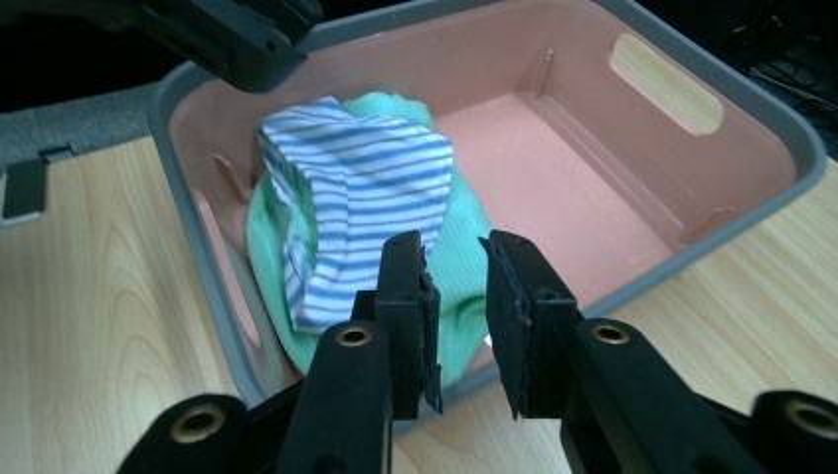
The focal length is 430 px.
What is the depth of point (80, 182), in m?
0.274
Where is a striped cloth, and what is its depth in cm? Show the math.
Pixel: (358, 170)
Edges: (291, 220), (446, 192)
Span in pixels = √((446 - 291)² + (220 - 192)²) = 158 px
Physical span ≈ 8.6 cm
Distance = focal length · physical span / span in pixels = 430 · 8.6 / 158 = 23.4 cm
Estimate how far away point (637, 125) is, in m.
0.277
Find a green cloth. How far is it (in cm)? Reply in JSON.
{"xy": [457, 257], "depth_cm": 22.5}
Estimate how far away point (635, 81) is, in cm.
27.6
